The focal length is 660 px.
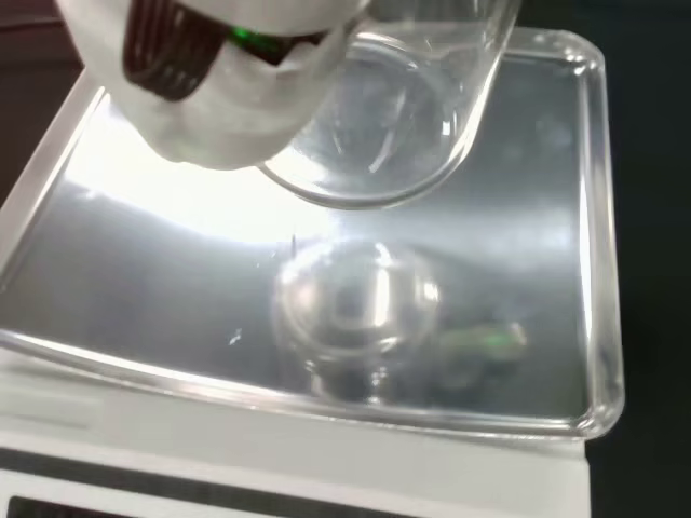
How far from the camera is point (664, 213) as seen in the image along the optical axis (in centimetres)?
30.1

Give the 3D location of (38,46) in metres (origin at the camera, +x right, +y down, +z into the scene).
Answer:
(-0.166, -0.115, 0.357)

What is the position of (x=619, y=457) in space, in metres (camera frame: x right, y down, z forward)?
(0.097, 0.071, 0.240)

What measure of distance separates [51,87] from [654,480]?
1.068 feet

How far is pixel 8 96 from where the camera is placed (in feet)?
1.097

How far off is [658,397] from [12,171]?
0.294 m

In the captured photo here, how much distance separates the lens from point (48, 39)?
0.361 meters

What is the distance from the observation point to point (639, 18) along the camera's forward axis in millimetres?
377

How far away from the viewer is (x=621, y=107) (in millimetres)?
338

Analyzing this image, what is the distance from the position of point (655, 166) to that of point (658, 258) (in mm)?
54

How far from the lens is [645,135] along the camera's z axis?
32.7cm

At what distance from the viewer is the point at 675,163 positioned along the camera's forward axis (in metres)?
0.317

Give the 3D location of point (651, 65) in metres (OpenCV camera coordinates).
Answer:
(0.162, -0.104, 0.356)

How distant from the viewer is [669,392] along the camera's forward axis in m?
0.254

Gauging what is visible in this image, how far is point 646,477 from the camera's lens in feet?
0.775
